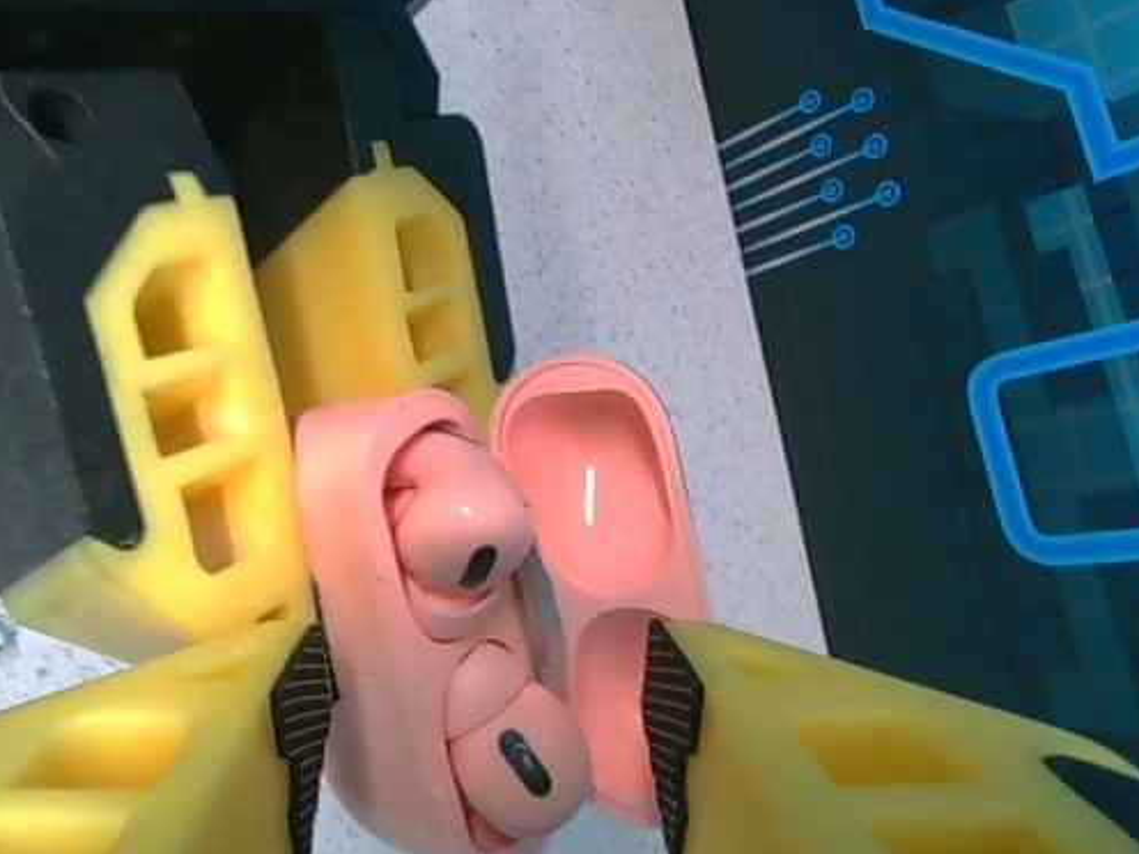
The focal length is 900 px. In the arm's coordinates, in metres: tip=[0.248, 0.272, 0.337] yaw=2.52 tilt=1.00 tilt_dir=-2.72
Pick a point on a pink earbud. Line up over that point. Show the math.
Pink earbud: pixel (517, 747)
Spot straight below the gripper: (428, 667)
Gap right in the picture ≈ 0.010 m
Gap up in the picture ≈ -0.009 m
Picture right, in the arm's axes = (cos(yaw), sin(yaw)) = (cos(2.52), sin(2.52)) = (-0.813, 0.582)
Picture up, in the arm's axes = (-sin(yaw), cos(yaw)) = (-0.582, -0.813)
Move = gap right * picture right + gap up * picture up = 0.010 * (-0.813, 0.582) + (-0.009) * (-0.582, -0.813) = (-0.003, 0.013) m
Goal = tip + move = (0.248, 0.272) + (-0.003, 0.013) = (0.245, 0.285) m
Length of the move = sqrt((-0.003)^2 + 0.013^2) = 0.013 m
Lined up before the move (within 0.02 m)? 0.013 < 0.02, so yes
